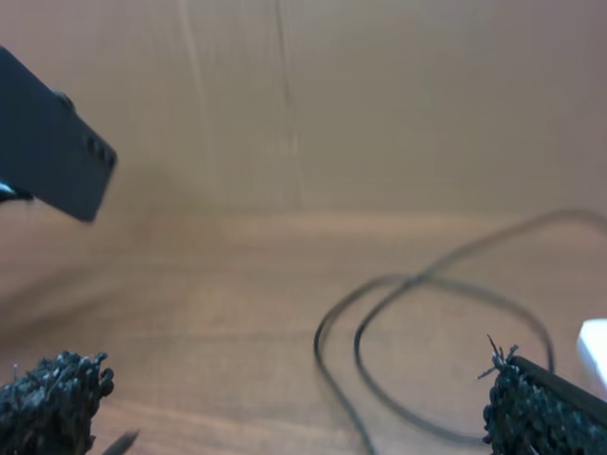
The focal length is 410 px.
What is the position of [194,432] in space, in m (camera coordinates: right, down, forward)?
(-0.095, 0.178, 0.354)

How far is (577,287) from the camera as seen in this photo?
46.4cm

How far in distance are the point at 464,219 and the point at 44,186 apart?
0.537m

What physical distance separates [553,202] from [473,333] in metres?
0.296

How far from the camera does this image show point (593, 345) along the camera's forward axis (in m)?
0.361

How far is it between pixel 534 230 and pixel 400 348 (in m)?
0.297

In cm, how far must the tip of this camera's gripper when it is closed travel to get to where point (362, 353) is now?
33.6

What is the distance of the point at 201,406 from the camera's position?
377 mm

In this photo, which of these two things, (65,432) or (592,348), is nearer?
(65,432)

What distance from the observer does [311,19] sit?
1.790ft

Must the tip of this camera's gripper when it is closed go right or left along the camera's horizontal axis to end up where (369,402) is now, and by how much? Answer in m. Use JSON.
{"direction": "right", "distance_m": 0.060}

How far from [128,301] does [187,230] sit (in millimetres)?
179

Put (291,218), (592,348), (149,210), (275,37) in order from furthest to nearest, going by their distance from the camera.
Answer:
(149,210)
(291,218)
(275,37)
(592,348)

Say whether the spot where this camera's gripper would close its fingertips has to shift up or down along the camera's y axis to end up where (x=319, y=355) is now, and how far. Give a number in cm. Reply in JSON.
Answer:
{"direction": "down", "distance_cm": 9.5}

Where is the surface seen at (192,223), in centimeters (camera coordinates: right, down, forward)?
(-18.9, -0.8, 69.9)

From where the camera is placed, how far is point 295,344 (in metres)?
0.434

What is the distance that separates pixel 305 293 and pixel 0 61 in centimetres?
36.6

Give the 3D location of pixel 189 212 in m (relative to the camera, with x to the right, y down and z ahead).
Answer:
(-0.204, -0.026, 0.731)

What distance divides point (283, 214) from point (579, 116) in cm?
44.3

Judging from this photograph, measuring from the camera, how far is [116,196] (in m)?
0.745

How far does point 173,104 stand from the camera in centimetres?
64.0

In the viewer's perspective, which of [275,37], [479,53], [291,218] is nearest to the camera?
[479,53]

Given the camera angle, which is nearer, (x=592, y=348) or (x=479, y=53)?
(x=592, y=348)

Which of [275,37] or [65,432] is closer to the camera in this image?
[65,432]

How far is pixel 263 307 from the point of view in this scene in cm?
49.0

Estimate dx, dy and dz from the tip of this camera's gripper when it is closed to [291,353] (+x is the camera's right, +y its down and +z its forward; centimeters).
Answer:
(-1.1, 9.5, 32.9)

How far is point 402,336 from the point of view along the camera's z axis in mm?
428
